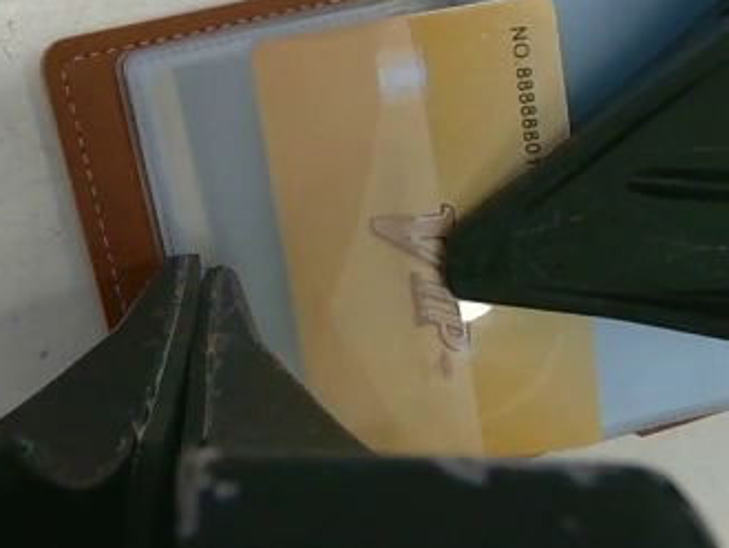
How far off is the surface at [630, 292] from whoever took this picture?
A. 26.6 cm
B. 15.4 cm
B.
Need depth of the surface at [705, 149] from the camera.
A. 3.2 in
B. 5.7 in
B.
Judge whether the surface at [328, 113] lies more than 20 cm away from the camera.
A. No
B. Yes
A.
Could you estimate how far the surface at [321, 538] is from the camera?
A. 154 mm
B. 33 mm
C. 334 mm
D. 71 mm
B.
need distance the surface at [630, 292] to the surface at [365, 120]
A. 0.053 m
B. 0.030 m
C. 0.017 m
A.
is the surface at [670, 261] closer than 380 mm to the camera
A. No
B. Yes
B.
